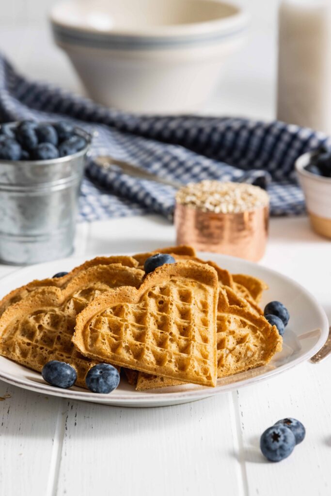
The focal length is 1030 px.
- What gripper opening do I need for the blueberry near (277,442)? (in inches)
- roughly 0.6 in
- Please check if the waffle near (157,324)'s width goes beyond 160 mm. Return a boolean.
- false
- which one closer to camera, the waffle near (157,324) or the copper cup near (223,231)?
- The waffle sits closer.
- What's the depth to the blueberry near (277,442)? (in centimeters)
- The depth is 47.3 cm.
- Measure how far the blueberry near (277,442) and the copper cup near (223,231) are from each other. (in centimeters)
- About 20.3 cm.
